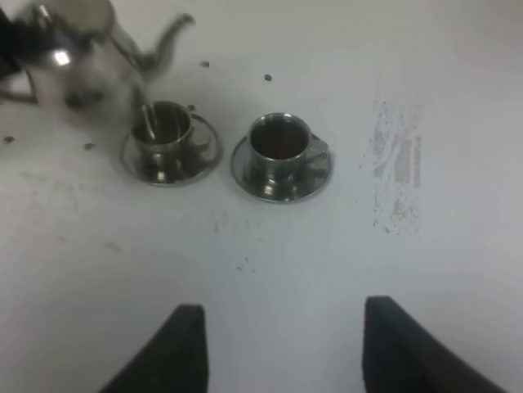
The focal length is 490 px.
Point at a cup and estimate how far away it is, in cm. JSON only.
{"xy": [283, 146], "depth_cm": 44.9}
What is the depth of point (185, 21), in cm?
61.1
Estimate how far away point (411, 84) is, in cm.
54.1
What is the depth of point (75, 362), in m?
0.101
